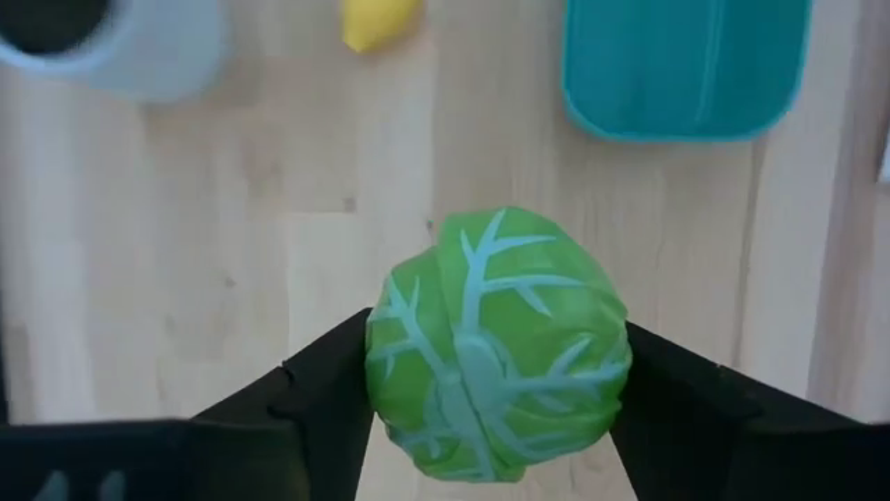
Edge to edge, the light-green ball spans 50 millimetres.
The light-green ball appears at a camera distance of 73 millimetres.
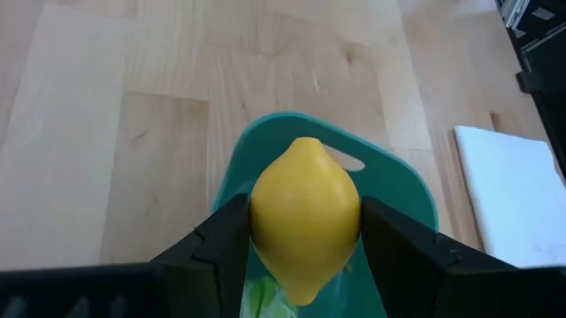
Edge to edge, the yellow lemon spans 44 millimetres.
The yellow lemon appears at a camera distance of 92 millimetres.
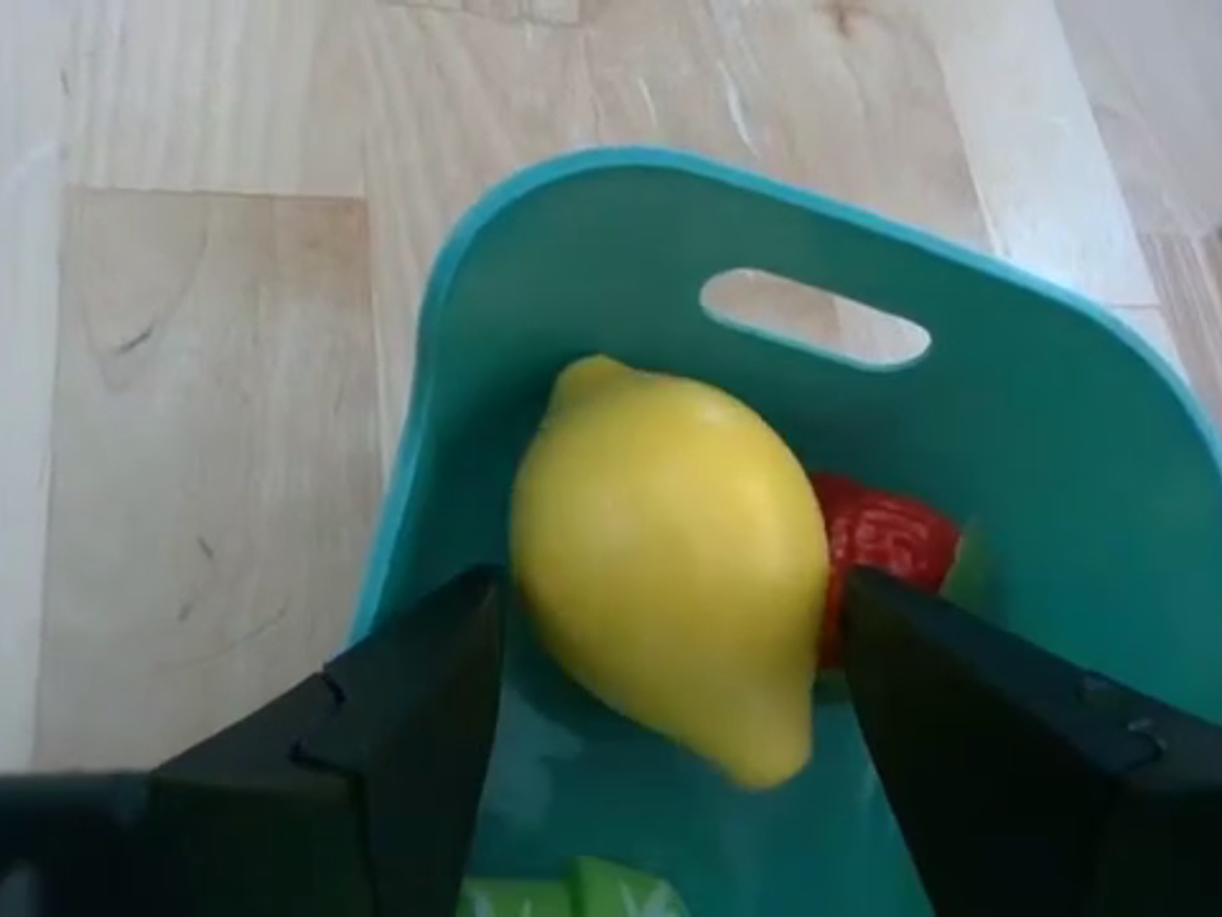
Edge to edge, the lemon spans 40 millimetres.
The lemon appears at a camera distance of 100 millimetres.
